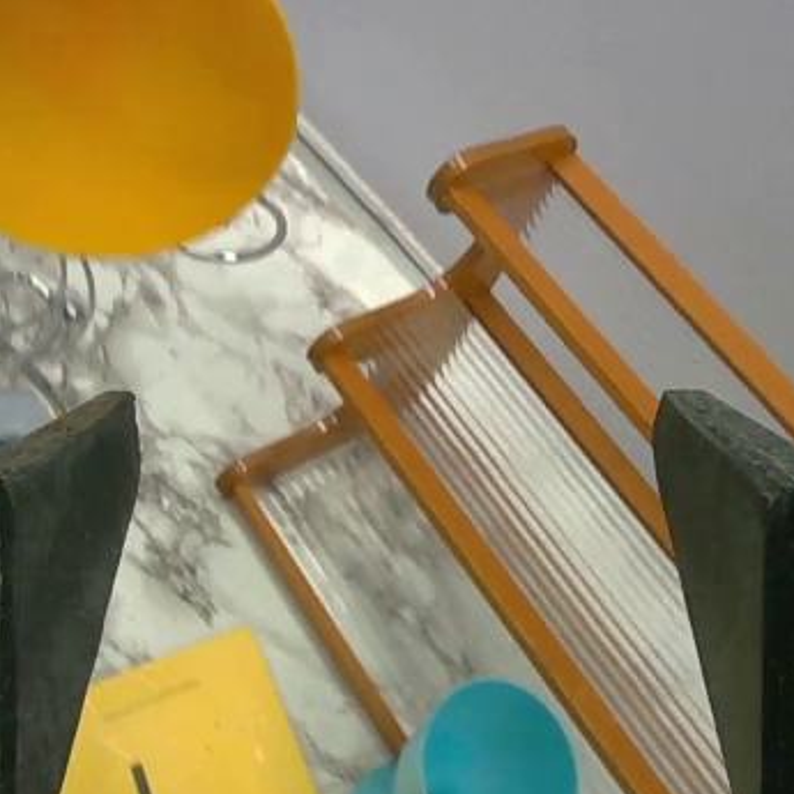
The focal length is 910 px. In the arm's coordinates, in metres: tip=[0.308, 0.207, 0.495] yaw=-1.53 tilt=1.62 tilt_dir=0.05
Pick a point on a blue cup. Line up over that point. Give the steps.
Blue cup: at (489, 772)
Where the gripper would land: below the image
Offset right in the image ~ 0.175 m
Offset up in the image ~ 0.049 m
Image right, in the arm's axes = (cos(yaw), sin(yaw)) = (cos(-1.53), sin(-1.53)) = (0.041, -0.999)
Image up, in the arm's axes = (-sin(yaw), cos(yaw)) = (0.999, 0.041)
Move = offset right * image right + offset up * image up = 0.175 * (0.041, -0.999) + 0.049 * (0.999, 0.041) = (0.056, -0.173) m
New position = tip + move = (0.308, 0.207) + (0.056, -0.173) = (0.364, 0.034) m
Distance to move = sqrt(0.056**2 + (-0.173)**2) = 0.182 m
Lined up before moving (within 0.02 m)? 0.182 >= 0.02, so no
